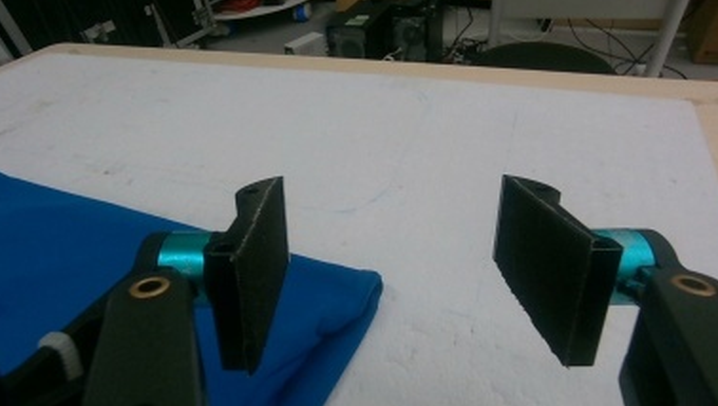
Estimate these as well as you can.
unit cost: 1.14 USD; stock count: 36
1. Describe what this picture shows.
A black two-fingered gripper with teal parts is open above a white table with a blue piece of fabric on the left, and equipment and cables are visible on the floor behind.
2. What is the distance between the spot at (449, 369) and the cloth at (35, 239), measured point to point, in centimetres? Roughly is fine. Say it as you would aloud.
twenty-eight centimetres
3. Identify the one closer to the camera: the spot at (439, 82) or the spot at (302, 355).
the spot at (302, 355)
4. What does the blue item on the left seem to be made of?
It seems to be made of fabric.
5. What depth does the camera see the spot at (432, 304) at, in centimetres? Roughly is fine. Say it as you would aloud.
twenty-one centimetres
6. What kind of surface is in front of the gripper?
A white tabletop with scuff marks
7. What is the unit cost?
The unit cost is 1.14 USD.
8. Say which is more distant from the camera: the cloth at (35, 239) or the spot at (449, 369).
the cloth at (35, 239)
